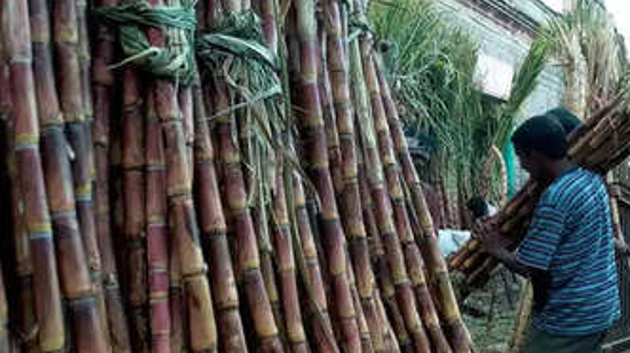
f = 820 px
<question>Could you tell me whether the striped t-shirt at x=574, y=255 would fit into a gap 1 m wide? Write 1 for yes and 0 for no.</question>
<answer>1</answer>
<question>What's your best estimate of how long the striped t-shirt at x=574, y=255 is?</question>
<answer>around 0.69 m</answer>
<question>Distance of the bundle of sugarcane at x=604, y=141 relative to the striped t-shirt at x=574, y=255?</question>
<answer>That's roughly 0.53 m.</answer>
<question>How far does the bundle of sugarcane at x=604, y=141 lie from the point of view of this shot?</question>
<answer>Looks like 3.59 m.</answer>
